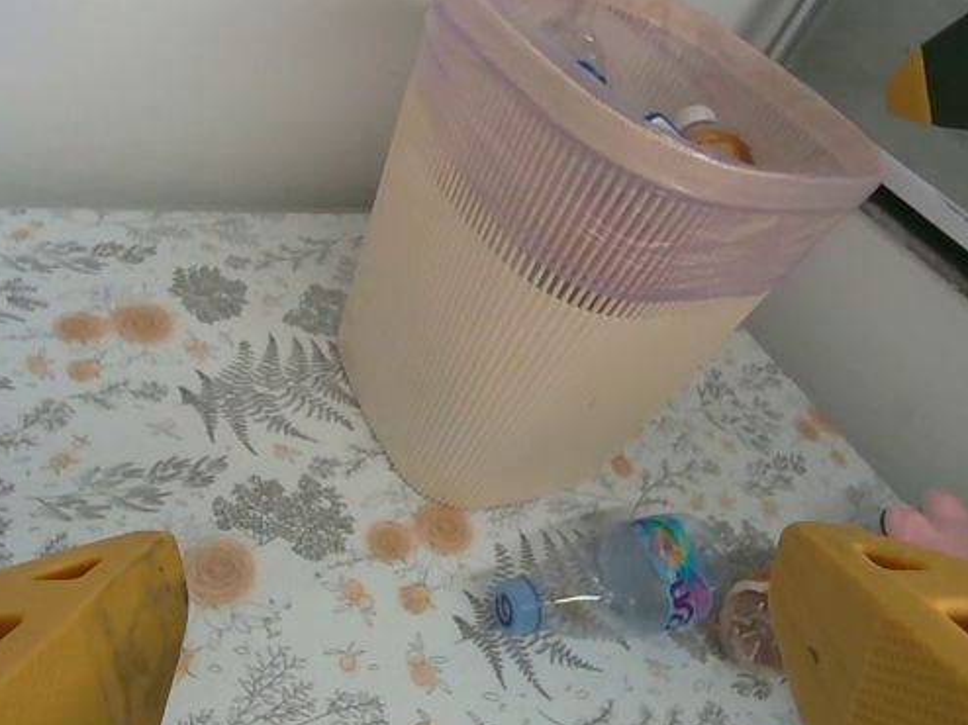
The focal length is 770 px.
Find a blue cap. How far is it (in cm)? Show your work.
Position in the image: (516, 600)
Opposite edges: (508, 579), (526, 634)
Apparent span = sqrt((526 - 508)**2 + (634 - 579)**2) = 58 px
Real span ~ 3.2 cm
Depth = focal length * real span / apparent span = 770 * 3.2 / 58 = 42.5 cm
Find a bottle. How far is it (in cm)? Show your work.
Position in the image: (651, 577)
Opposite edges: (601, 536), (620, 638)
Apparent span = sqrt((620 - 601)**2 + (638 - 536)**2) = 104 px
Real span ~ 6.5 cm
Depth = focal length * real span / apparent span = 770 * 6.5 / 104 = 48.1 cm
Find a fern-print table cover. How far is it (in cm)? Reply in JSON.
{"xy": [67, 377], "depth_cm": 48.5}
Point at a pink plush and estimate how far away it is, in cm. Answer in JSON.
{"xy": [947, 528], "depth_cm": 58.8}
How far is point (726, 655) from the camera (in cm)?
51.3
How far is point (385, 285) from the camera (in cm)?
50.2
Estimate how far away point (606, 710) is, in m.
0.452
